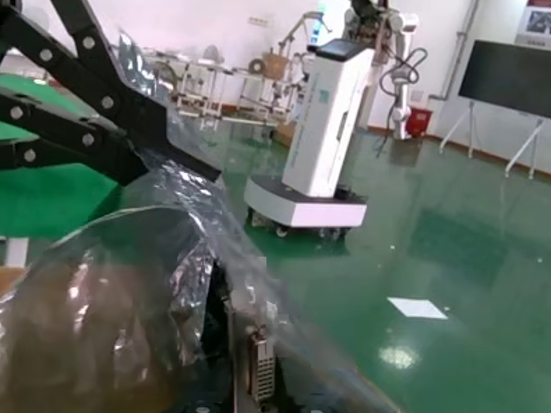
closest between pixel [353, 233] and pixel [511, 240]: pixel [353, 233]
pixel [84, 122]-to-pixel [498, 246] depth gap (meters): 4.03
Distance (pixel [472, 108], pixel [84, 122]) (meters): 7.81
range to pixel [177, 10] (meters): 5.80
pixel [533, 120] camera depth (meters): 6.92
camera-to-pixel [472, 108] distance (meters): 7.44
